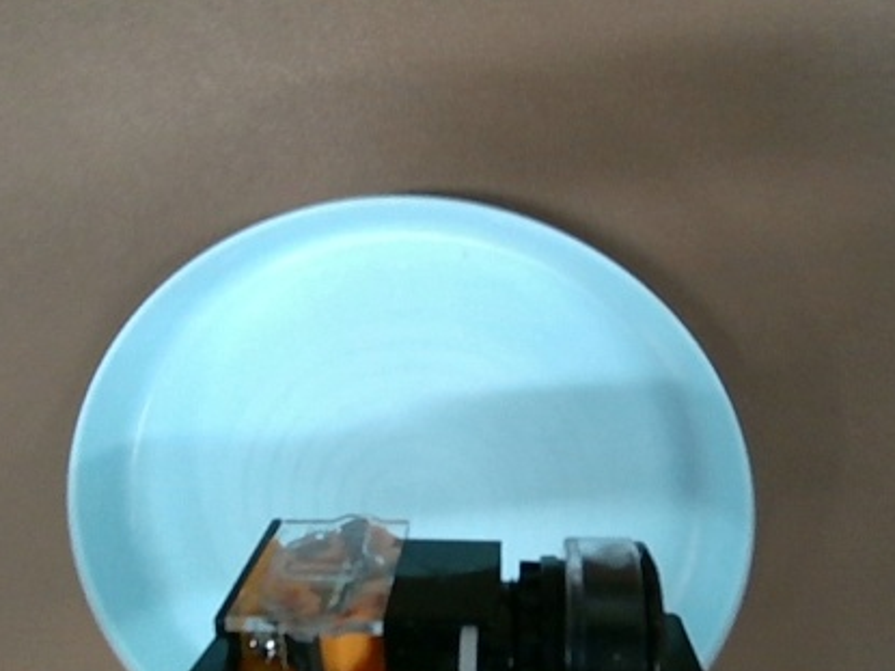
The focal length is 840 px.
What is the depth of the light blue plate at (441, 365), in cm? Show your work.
Actual span ~ 17.3 cm
Edge pixels: (72, 457), (733, 418)
Apparent span = sqrt((733 - 72)**2 + (457 - 418)**2) = 662 px
Distance = focal length * actual span / apparent span = 840 * 17.3 / 662 = 22.0 cm
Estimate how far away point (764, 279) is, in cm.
22.3
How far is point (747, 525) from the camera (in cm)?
22.4
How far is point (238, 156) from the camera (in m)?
0.21
